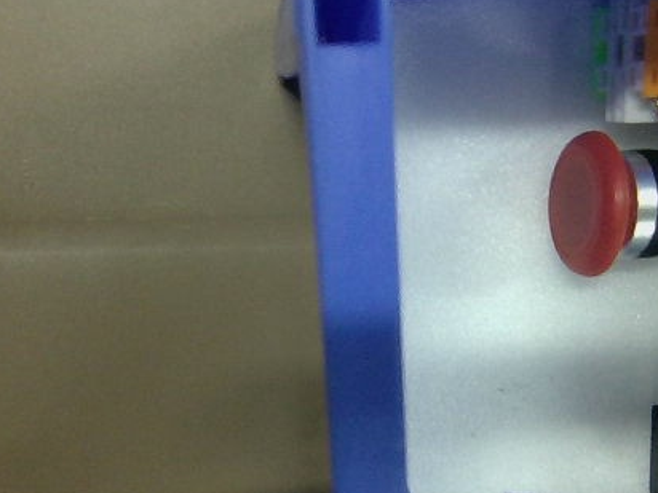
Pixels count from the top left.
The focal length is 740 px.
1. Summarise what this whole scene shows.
A blue strip, like the rim of a bin, runs down the middle of the view, with a plain brown surface to its left. On the right, a red mushroom-shaped button with a silver collar lies on a pale surface, and part of a multicoloured object shows in the top corner.
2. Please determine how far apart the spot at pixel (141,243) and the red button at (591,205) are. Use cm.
13.5 centimeters.
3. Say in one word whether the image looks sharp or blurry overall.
Blurry
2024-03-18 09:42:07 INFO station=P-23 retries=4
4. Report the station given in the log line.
The station is P-23.
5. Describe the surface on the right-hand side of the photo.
It is a pale grey-white surface with soft shadows across it.
